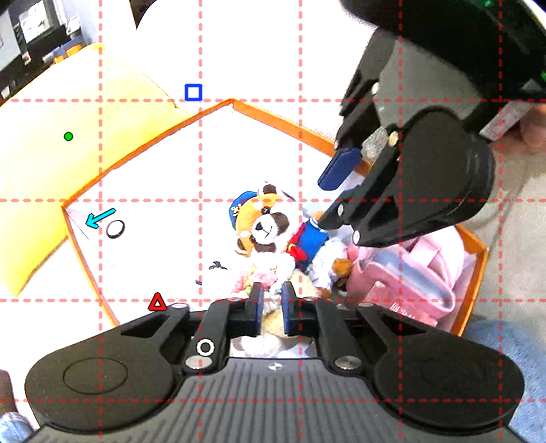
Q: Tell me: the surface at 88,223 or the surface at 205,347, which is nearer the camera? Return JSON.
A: {"estimate": "surface at 205,347"}
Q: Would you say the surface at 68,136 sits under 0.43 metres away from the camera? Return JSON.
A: {"estimate": true}
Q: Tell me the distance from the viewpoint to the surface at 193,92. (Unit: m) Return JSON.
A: {"estimate_m": 0.318}
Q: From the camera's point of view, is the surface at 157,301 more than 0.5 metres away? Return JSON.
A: {"estimate": false}
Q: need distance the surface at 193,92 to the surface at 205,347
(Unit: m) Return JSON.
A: {"estimate_m": 0.361}
